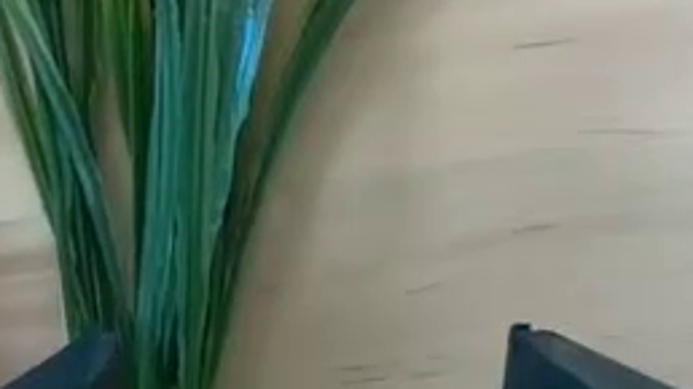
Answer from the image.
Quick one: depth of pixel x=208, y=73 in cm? Roughly 13.2 centimetres.
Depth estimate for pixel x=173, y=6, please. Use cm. Roughly 13.3 centimetres.
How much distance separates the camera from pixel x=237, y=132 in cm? Roughly 13.2 centimetres.
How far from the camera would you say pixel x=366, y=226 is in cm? Roughly 13.4 centimetres.
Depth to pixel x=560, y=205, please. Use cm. Roughly 12.8 centimetres.
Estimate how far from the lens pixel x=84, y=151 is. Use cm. Roughly 13.6 centimetres.
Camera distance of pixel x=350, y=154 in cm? Roughly 13.5 centimetres.
